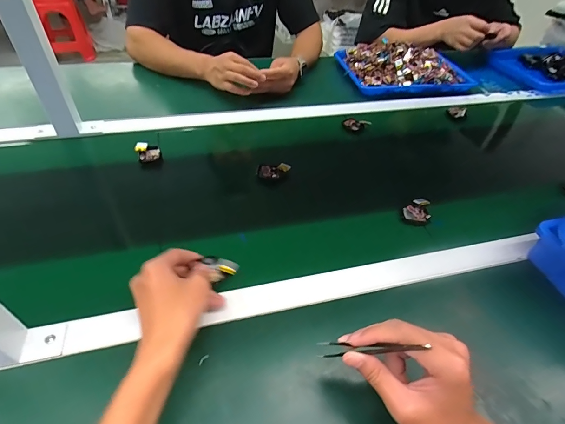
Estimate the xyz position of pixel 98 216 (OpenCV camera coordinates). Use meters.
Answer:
(-0.427, 0.011, 0.779)

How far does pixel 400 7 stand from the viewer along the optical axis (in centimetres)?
106.2

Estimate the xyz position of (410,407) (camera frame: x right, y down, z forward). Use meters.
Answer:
(0.105, 0.162, 0.277)

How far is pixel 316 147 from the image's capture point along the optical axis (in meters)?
0.74

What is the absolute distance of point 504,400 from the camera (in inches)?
14.25

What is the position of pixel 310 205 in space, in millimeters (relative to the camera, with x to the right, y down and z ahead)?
(65, -15, 770)

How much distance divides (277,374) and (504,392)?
24.9 cm

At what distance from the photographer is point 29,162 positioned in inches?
25.15

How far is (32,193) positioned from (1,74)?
14.22 inches

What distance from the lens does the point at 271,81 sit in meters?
0.74

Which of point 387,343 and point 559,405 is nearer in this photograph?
point 387,343

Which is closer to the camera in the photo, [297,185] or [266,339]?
[266,339]

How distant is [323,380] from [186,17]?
95.3 centimetres

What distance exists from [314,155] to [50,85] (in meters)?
0.51

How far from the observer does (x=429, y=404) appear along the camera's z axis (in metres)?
0.27

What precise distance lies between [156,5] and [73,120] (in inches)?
15.73

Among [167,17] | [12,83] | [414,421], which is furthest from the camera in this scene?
[167,17]

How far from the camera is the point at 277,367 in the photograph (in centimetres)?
39.0

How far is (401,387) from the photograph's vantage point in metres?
0.29

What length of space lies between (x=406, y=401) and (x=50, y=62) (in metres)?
0.69

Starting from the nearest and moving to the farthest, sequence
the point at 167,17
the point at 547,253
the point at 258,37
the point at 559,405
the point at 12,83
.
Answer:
the point at 559,405
the point at 547,253
the point at 12,83
the point at 167,17
the point at 258,37

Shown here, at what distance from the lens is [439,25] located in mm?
969

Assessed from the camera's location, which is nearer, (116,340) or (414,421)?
(414,421)
